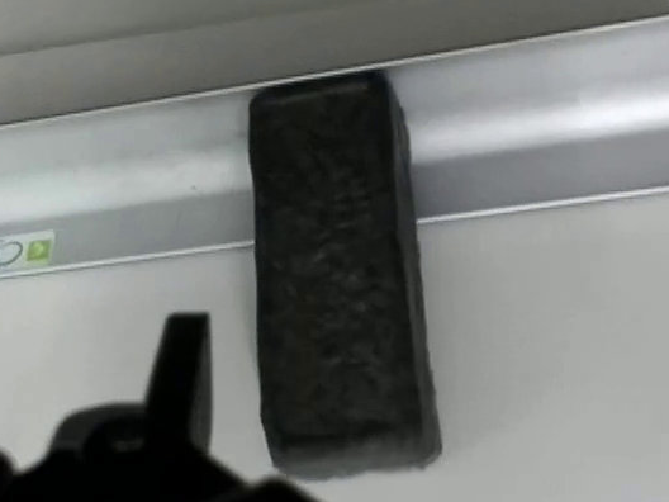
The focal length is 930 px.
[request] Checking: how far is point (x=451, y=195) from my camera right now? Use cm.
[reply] 34.3 centimetres
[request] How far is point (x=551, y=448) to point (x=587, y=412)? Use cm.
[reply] 1.6 centimetres
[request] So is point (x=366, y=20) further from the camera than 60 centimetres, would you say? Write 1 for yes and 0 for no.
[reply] 0
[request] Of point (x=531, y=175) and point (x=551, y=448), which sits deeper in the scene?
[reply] point (x=531, y=175)
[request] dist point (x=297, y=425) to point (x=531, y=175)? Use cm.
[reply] 13.2 centimetres
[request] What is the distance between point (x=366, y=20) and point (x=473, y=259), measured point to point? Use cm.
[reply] 12.7 centimetres
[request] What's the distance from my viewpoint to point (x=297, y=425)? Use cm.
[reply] 27.2 centimetres
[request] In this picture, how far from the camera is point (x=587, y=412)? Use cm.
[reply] 29.8 centimetres
